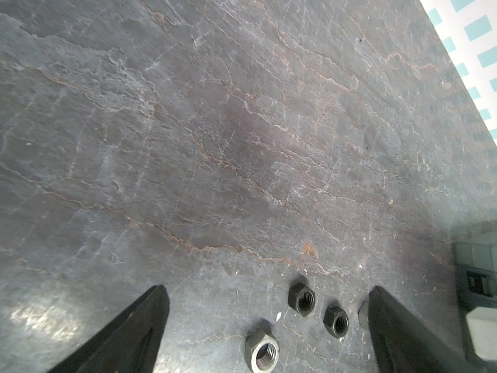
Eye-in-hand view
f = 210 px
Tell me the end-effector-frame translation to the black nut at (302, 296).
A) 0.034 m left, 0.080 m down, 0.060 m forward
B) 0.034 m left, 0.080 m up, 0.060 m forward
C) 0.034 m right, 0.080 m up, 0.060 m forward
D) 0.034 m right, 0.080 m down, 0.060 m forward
D)
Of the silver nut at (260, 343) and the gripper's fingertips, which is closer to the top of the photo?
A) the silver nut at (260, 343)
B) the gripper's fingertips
B)
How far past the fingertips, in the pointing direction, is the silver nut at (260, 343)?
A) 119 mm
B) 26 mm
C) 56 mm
B)
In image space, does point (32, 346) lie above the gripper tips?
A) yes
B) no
B)
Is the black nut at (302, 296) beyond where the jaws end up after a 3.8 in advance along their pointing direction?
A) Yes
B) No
B)
